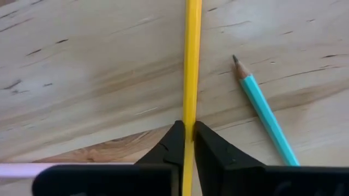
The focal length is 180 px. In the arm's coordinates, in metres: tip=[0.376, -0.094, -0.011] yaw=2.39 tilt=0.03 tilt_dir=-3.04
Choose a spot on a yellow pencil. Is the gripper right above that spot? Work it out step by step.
Yellow pencil: pixel (191, 60)
Going straight down, the gripper lands at: (191, 129)
Gap right in the image ≈ -0.003 m
Gap up in the image ≈ 0.043 m
Image right, in the arm's axes = (cos(yaw), sin(yaw)) = (cos(2.39), sin(2.39)) = (-0.731, 0.683)
Image up, in the arm's axes = (-sin(yaw), cos(yaw)) = (-0.683, -0.731)
Move = gap right × image right + gap up × image up = -0.003 × (-0.731, 0.683) + 0.043 × (-0.683, -0.731) = (-0.027, -0.033) m
New position = tip + move = (0.376, -0.094) + (-0.027, -0.033) = (0.349, -0.127) m
Length of the move = √((-0.027)² + (-0.033)²) = 0.043 m
Lined up (within 0.02 m)? 0.043 ≥ 0.02, so no
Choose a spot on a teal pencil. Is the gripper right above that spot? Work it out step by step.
Teal pencil: pixel (266, 116)
Going straight down, the gripper lands at: (191, 129)
Gap right in the image ≈ 0.043 m
Gap up in the image ≈ 0.010 m
Image right, in the arm's axes = (cos(yaw), sin(yaw)) = (cos(2.39), sin(2.39)) = (-0.731, 0.683)
Image up, in the arm's axes = (-sin(yaw), cos(yaw)) = (-0.683, -0.731)
Move = gap right × image right + gap up × image up = 0.043 × (-0.731, 0.683) + 0.010 × (-0.683, -0.731) = (-0.038, 0.022) m
New position = tip + move = (0.376, -0.094) + (-0.038, 0.022) = (0.338, -0.072) m
Length of the move = √((-0.038)² + 0.022²) = 0.044 m
Lined up (within 0.02 m)? 0.044 ≥ 0.02, so no
